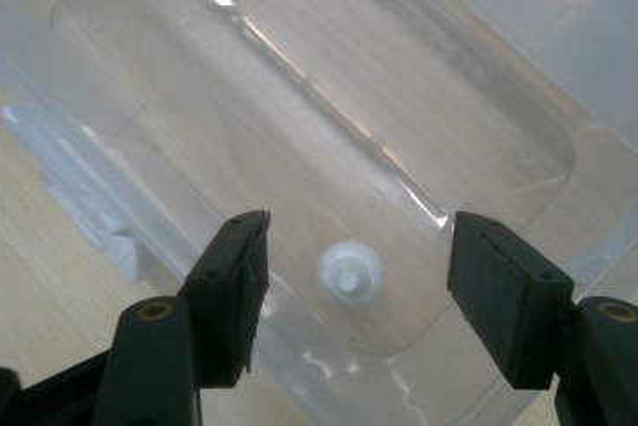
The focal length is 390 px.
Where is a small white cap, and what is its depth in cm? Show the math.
Position in the image: (348, 268)
Edges: (328, 249), (375, 297)
Apparent size = sqrt((375 - 328)^2 + (297 - 249)^2) = 67 px
Physical size: about 3.8 cm
Depth = focal length * physical size / apparent size = 390 * 3.8 / 67 = 22.1 cm
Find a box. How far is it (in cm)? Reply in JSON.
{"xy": [369, 116], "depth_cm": 22.7}
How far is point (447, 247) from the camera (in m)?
0.219
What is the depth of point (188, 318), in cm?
6.5
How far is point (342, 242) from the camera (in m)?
0.222
